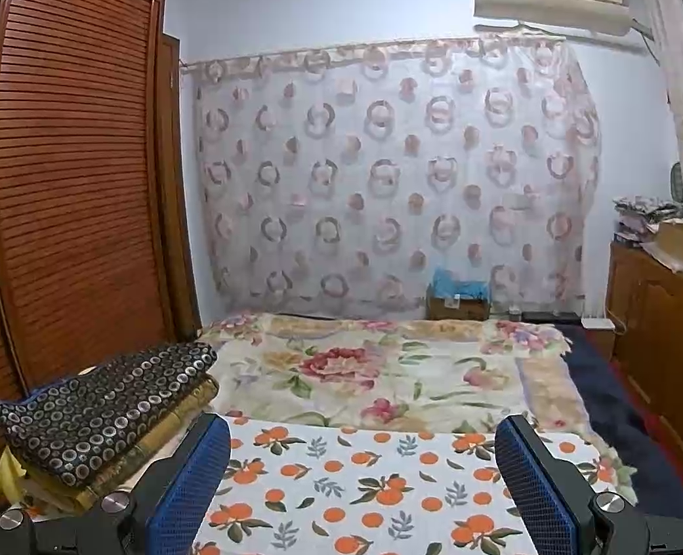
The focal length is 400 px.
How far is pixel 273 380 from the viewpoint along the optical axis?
1.133 meters

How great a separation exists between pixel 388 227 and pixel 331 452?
172.2 cm

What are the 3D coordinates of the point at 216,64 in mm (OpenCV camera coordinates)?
(-747, -1277, 2111)

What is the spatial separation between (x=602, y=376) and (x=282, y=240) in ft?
5.756

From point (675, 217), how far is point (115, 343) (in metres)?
2.391

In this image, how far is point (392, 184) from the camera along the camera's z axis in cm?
206.4

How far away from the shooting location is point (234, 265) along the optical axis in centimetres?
239.1

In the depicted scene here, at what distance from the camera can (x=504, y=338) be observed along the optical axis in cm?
132.1

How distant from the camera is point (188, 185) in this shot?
228.7 centimetres

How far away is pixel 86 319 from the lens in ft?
3.336

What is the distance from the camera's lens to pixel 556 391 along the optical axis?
3.153 feet

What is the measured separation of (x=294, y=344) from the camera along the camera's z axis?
136.7cm

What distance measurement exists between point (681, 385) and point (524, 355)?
0.709 m

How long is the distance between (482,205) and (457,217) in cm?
14.6

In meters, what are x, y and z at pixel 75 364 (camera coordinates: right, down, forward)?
(-0.757, 0.225, 0.953)

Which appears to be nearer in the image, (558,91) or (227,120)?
(558,91)

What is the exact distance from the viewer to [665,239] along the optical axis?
52.90 inches

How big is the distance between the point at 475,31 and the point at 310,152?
1102 millimetres

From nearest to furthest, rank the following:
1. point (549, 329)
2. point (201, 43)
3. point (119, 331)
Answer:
1. point (119, 331)
2. point (549, 329)
3. point (201, 43)

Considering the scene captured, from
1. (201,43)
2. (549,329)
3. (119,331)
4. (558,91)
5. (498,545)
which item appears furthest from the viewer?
(201,43)

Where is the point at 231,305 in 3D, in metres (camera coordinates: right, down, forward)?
(-0.678, 0.165, 2.460)

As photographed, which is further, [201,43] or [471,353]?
[201,43]

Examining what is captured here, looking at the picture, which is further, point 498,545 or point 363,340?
point 363,340
